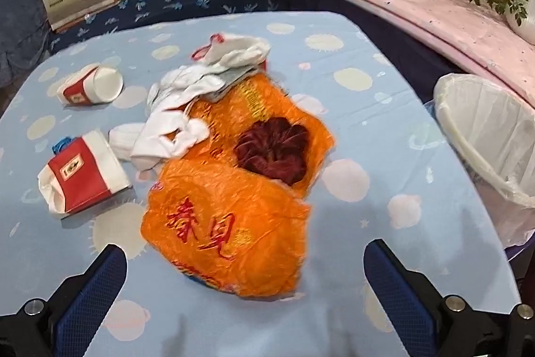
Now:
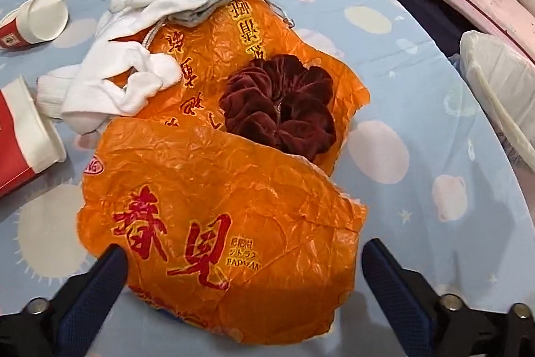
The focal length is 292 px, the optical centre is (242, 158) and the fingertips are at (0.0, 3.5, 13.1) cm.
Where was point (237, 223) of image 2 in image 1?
[240, 220]
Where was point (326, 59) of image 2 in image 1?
[308, 118]
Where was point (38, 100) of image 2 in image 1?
[111, 146]
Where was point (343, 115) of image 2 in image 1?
[315, 156]
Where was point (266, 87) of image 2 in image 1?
[262, 140]
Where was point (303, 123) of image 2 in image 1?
[284, 162]
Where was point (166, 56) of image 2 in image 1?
[200, 120]
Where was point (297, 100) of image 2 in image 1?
[281, 148]
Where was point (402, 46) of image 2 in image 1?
[378, 98]
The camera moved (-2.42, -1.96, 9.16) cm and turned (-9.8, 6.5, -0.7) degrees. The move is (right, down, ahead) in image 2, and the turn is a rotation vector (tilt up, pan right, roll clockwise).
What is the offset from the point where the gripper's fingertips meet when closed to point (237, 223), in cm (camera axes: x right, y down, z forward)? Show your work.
Match in image 1: (240, 220)
Lens distortion: small
Corrected for the turn = (240, 220) rotated by (9.8, -6.5, 0.7) degrees = (207, 169)
Disparity in y = 169 - 223 = -54 px
Pixels from centre = 169 - 158 = 11 px
Depth = (focal length × move down - pixels from centre × move ahead) / disparity = (292 × (-1.96) - 11 × 9.16) / (-54) = (-572.32 - 100.76) / (-54) = -673.08 / (-54) = 12.5 cm
Right of the camera = (x - centre x) × depth / focal length = (237 - 242) × 12.5 / 292 = -0.2 cm
Down from the camera = (y - centre y) × depth / focal length = (223 - 158) × 12.5 / 292 = 2.8 cm
Offset = (right, down, depth) - fingertips = (-0.2, 2.8, 12.5) - (0.0, 3.5, 13.1) = (-0.2, -0.7, -0.6) cm
Between the fingers? yes
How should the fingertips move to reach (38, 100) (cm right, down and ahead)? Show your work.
Match in image 1: (111, 146)
Lens distortion: too large to triangulate
Estimated depth ≈ 17.2 cm
Right of the camera ≈ -15.0 cm
Down from the camera ≈ -4.2 cm
Offset = (right, down, depth) - fingertips = (-15.0, -4.2, 17.2) - (0.0, 3.5, 13.1) = (-15.0, -7.7, 4.1) cm
Between the fingers? no
